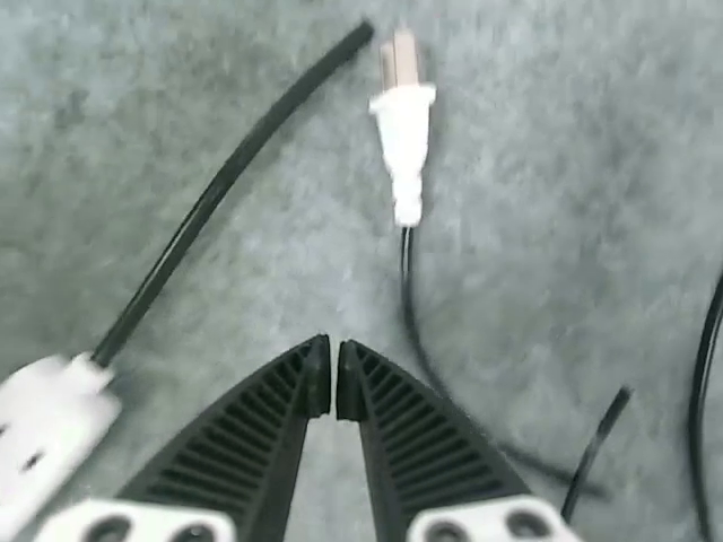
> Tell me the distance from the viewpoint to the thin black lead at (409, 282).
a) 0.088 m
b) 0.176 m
b
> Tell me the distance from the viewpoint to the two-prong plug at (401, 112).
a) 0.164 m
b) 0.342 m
a
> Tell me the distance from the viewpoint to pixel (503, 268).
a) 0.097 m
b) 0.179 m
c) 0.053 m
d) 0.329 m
b
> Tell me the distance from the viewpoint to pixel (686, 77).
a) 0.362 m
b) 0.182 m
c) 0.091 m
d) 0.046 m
b
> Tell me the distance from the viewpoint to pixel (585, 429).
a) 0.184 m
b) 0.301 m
a
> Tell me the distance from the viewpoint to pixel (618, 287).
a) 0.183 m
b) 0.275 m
a
